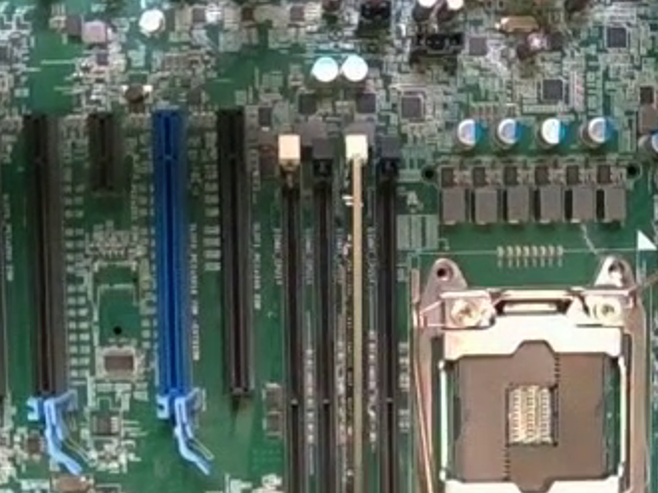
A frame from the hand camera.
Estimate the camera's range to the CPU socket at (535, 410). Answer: Close to 25.8 centimeters.
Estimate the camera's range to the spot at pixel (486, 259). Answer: Close to 25.9 centimeters.
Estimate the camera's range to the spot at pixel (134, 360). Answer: Close to 25.4 centimeters.
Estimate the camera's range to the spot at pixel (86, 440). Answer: Close to 25.4 centimeters.
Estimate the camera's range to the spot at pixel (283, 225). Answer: Close to 25.3 centimeters.
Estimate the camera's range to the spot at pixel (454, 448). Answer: Close to 25.6 centimeters.
